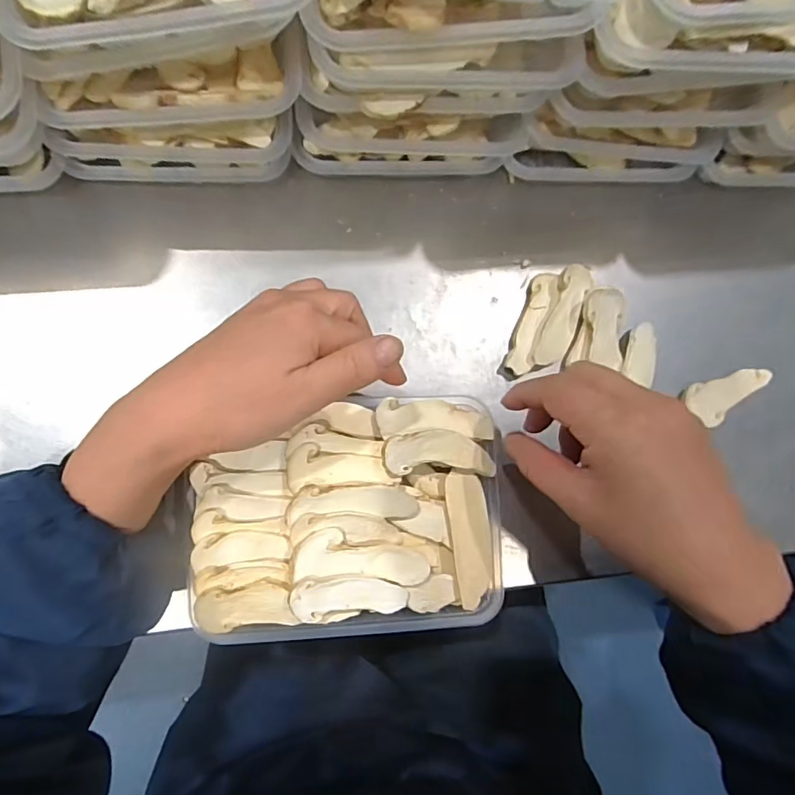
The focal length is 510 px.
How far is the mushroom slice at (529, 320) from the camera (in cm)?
32.6
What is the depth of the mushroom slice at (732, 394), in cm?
33.6
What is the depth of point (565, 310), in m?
0.323
